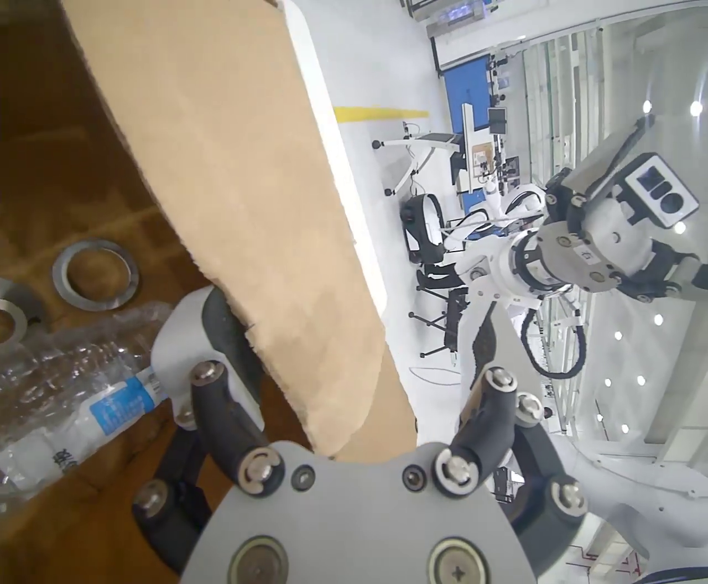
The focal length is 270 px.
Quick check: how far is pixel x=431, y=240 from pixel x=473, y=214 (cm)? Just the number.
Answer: 47
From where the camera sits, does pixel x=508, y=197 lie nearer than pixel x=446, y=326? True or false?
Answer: True.
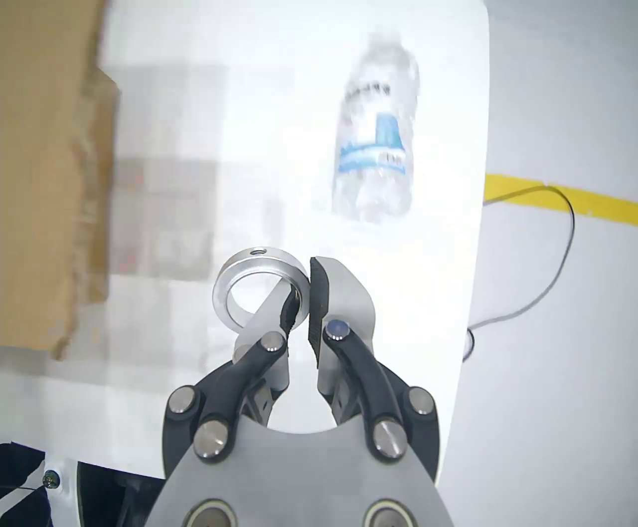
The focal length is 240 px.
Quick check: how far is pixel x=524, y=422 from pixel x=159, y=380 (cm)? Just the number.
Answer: 114
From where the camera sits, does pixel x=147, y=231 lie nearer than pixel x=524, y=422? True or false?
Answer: True.
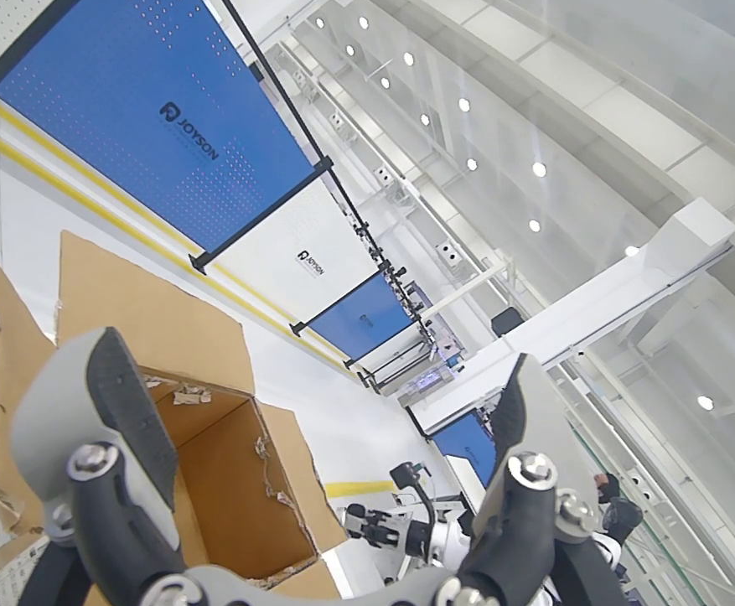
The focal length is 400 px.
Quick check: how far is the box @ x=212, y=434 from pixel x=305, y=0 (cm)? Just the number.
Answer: 1200
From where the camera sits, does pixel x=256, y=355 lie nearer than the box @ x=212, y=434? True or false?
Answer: False.
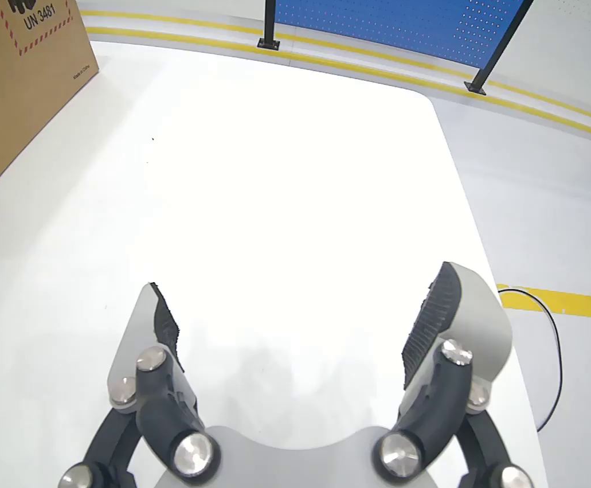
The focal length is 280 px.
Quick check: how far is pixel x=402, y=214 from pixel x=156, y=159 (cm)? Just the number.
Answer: 25
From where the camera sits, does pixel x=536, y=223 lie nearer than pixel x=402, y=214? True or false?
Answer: False.
